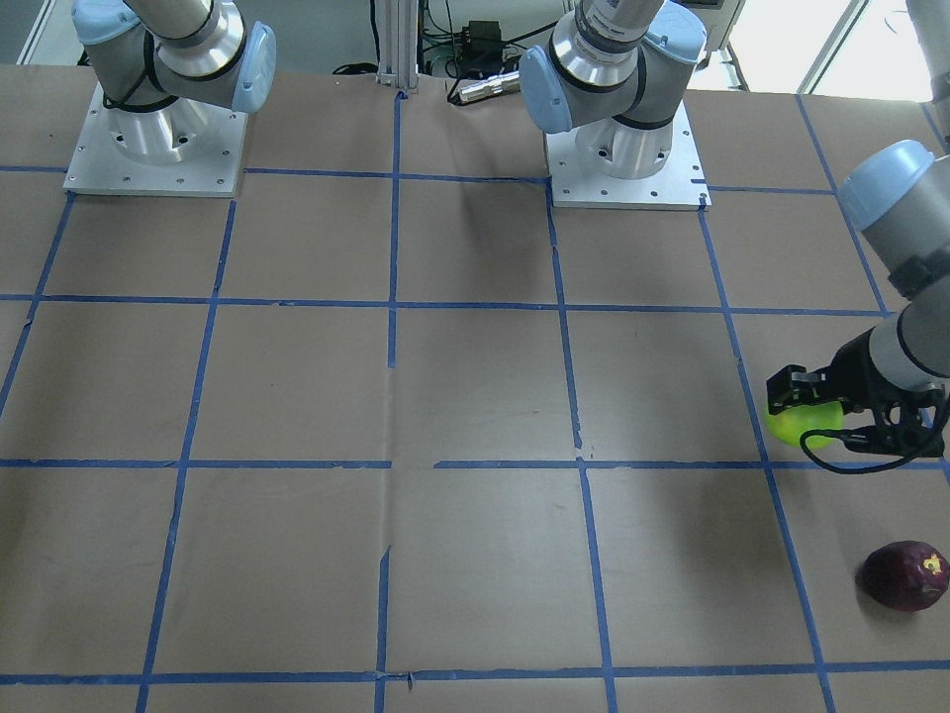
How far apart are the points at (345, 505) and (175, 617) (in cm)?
21.8
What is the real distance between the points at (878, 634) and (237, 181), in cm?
104.2
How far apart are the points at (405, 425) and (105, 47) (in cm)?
63.1
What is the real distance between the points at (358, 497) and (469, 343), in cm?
26.1
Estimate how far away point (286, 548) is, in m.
0.798
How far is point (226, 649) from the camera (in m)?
0.740
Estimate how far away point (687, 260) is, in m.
1.038
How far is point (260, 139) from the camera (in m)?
1.118
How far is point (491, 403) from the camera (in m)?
0.904
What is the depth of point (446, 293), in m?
0.986
